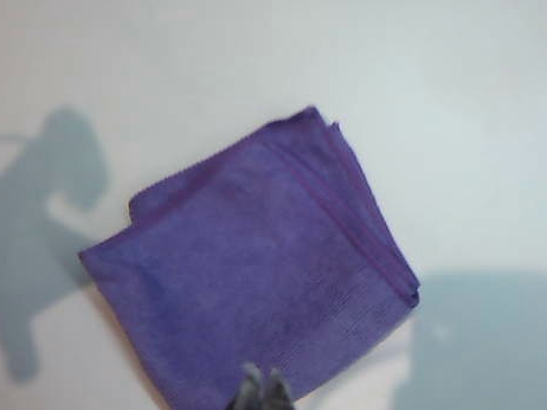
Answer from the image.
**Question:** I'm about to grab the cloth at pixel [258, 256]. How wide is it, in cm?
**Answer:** 16.1

